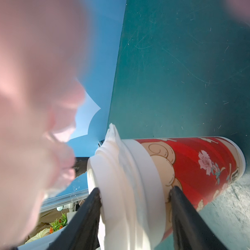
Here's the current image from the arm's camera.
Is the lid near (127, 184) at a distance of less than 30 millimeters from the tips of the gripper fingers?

yep

